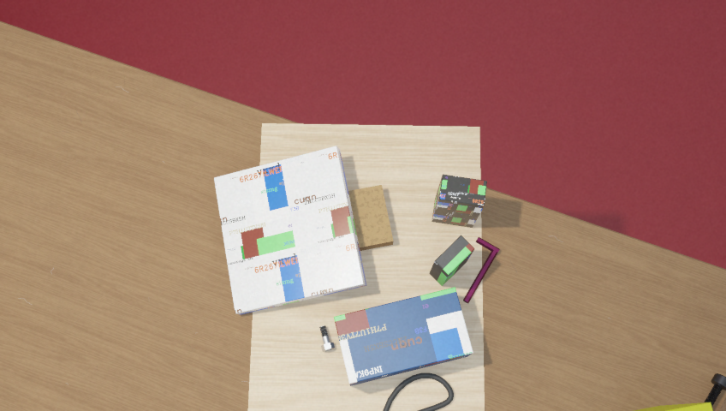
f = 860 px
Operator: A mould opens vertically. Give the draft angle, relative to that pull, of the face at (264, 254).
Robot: Around 77 degrees.
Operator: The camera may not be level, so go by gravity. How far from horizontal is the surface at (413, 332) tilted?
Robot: Around 0 degrees.
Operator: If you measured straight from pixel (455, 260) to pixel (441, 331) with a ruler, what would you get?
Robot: Around 3 inches.
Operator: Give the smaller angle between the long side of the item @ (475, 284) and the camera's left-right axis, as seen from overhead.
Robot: Around 59 degrees.
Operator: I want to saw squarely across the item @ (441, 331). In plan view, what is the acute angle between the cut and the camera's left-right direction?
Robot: Around 77 degrees.
